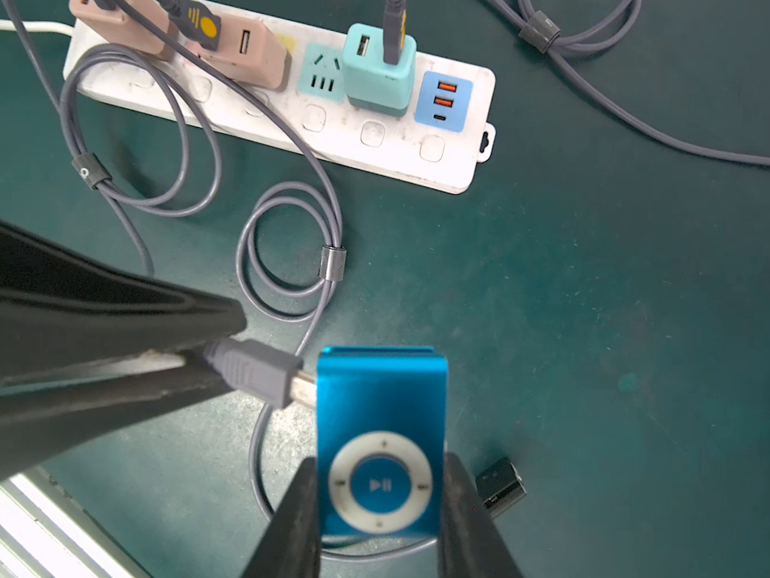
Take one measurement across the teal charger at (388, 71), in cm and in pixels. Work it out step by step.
Actual size ~ 4.2 cm
Edges: (342, 61), (414, 78)
Apparent size = sqrt((414 - 342)**2 + (78 - 61)**2) = 74 px
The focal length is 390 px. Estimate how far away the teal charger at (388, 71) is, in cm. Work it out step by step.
Depth = focal length * actual size / apparent size = 390 * 4.2 / 74 = 22.1 cm
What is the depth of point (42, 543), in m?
0.30
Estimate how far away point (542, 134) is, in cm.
28.9
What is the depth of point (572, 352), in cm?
28.2
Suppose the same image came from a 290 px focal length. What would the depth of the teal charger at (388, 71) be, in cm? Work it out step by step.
Depth = focal length * actual size / apparent size = 290 * 4.2 / 74 = 16.5 cm
